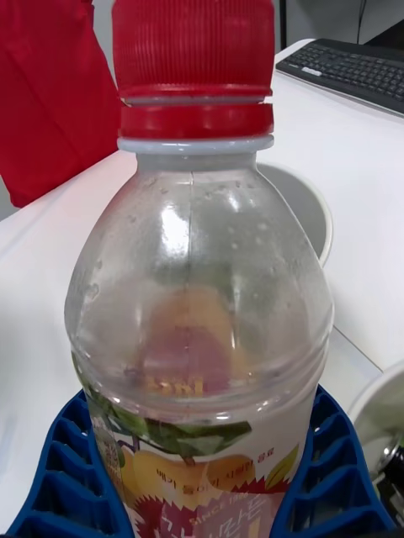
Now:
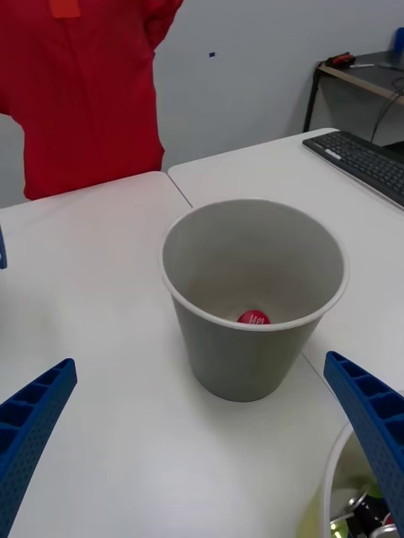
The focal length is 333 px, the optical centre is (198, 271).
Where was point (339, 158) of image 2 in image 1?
[319, 74]
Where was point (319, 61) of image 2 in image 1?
out of view
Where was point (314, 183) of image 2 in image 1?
[296, 112]
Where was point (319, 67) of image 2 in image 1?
out of view
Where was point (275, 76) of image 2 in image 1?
out of view
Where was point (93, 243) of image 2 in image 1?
[83, 242]
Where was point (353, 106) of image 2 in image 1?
out of view
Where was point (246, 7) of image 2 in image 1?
out of view
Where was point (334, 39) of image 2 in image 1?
out of view
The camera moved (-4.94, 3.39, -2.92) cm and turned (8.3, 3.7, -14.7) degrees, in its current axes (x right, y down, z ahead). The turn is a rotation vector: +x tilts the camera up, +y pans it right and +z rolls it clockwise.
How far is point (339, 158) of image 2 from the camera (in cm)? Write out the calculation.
Match in image 1: (319, 74)
Lens distortion: small
With the camera's turn undone = (319, 74) rotated by (-8.3, -3.7, 14.7) degrees = (325, 168)
Shift in x = 325 - 339 = -14 px
Pixels from centre = 325 - 198 = 127 px
Depth = (focal length × move right - pixels from centre × move ahead) / shift = (333 × (-4.94) - 127 × (-2.92)) / (-14) = (-1645.02 - (-370.84)) / (-14) = -1274.18 / (-14) = 91.0 cm
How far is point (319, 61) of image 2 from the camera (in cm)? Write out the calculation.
Match in image 1: out of view, so can't triangulate
Depth by eye ≈ 185.5 cm
